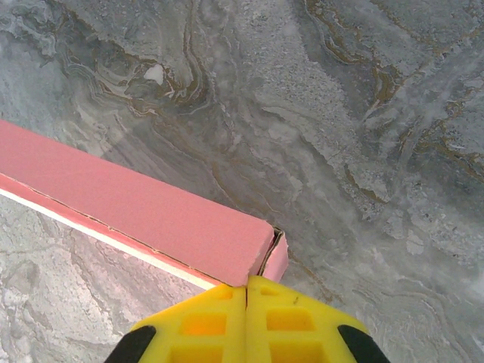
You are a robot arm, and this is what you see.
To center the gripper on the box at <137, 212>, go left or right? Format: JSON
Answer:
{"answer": "left"}
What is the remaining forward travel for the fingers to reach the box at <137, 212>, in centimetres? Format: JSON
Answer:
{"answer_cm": 2.1}
